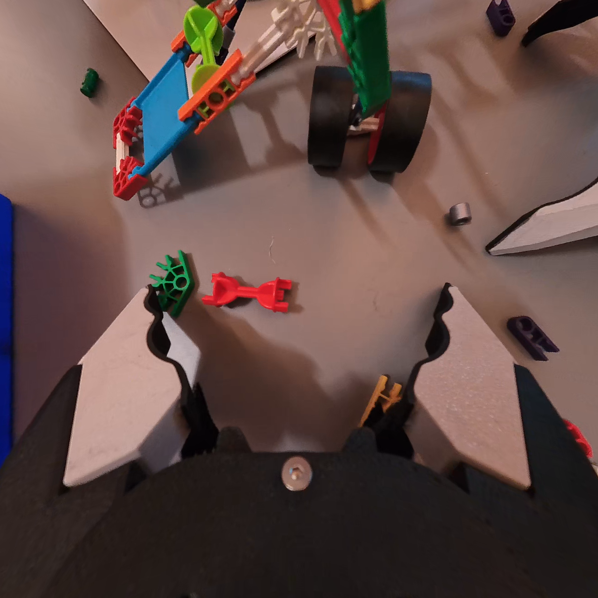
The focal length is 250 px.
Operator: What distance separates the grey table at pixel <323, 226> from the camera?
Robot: Looks like 148 millimeters.
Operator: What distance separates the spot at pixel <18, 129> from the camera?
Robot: Looks like 166 millimeters.
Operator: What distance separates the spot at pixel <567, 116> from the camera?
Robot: Looks like 156 millimeters.
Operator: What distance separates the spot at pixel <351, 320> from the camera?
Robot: Looks like 138 millimeters.
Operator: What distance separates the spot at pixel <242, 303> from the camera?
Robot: Looks like 141 millimeters.
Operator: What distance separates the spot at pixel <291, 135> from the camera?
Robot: Looks like 160 millimeters.
